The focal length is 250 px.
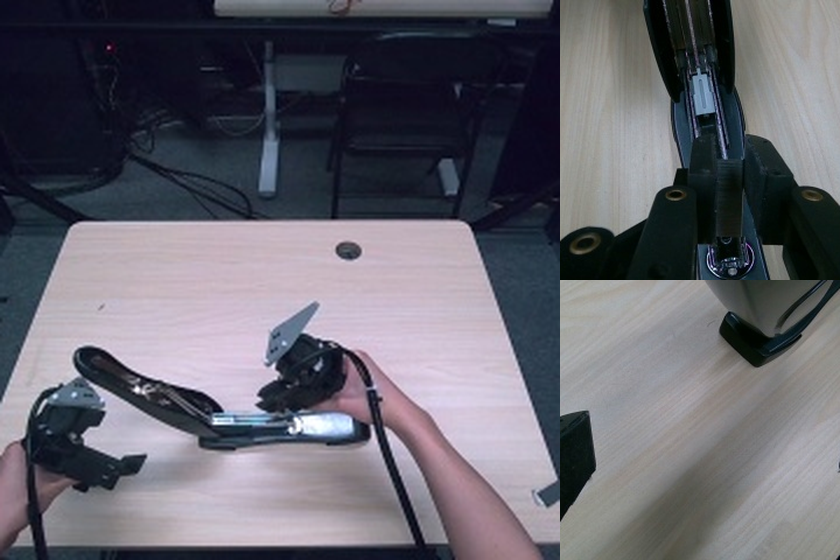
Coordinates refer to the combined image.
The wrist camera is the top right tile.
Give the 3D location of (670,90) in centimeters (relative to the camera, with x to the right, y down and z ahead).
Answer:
(-1.9, -3.1, 16.2)

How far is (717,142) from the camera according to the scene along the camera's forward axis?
0.521ft

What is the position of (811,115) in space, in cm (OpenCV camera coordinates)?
(8.5, -1.9, 19.1)

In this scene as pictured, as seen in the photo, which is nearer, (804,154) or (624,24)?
(804,154)

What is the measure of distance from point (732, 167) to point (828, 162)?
107 millimetres

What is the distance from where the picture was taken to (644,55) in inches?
9.06

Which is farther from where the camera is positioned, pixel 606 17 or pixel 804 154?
pixel 606 17

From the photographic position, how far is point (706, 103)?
15.7 cm

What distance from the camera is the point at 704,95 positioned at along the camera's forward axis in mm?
159

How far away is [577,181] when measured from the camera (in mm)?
194

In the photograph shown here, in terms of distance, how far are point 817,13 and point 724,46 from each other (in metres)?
0.129

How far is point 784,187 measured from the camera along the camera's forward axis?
0.244ft

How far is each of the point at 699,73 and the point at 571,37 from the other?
16.1 centimetres

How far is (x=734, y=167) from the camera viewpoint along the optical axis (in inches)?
4.10

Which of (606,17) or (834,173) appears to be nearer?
(834,173)

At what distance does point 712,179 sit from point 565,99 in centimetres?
19.5

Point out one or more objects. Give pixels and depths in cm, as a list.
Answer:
- grey pusher (704,97): 15.8 cm
- stapler (700,70): 16.4 cm

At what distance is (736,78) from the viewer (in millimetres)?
210
